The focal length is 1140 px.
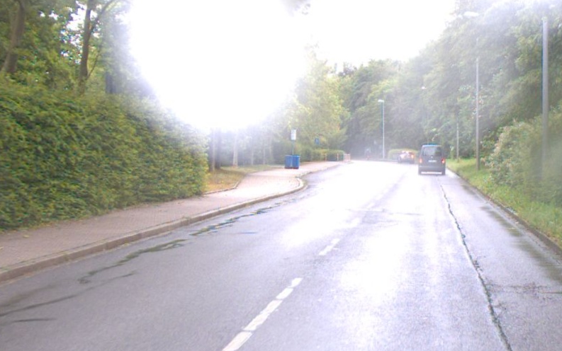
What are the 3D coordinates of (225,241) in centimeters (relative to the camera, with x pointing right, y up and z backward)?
(-89, -104, -1918)

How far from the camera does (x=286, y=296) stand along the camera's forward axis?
11.8 metres

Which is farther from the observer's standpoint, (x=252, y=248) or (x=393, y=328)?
(x=252, y=248)

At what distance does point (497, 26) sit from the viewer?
2338 inches

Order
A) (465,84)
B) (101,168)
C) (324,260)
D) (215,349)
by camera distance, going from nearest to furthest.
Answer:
(215,349) < (324,260) < (101,168) < (465,84)

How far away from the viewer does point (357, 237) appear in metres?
19.7

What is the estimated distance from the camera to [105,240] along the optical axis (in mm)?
18896

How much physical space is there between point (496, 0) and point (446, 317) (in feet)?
164

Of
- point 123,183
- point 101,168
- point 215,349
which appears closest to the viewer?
point 215,349

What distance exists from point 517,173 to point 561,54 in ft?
16.5

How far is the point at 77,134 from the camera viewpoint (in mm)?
23155

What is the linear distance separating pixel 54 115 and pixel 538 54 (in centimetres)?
1313

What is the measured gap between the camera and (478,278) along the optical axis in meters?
13.5

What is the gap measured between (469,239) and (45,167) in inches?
310

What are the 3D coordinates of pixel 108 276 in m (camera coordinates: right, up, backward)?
(-2.10, -1.18, -14.60)

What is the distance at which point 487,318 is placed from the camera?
10.3 meters

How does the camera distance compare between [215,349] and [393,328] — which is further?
[393,328]

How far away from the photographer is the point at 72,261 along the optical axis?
54.2ft

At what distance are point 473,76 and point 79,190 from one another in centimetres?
4876

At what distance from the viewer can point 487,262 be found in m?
15.3

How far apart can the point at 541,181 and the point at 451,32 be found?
4536 cm

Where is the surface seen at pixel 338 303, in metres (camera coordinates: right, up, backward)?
(0.56, -1.20, -11.28)

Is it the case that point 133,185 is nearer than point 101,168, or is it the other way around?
point 101,168
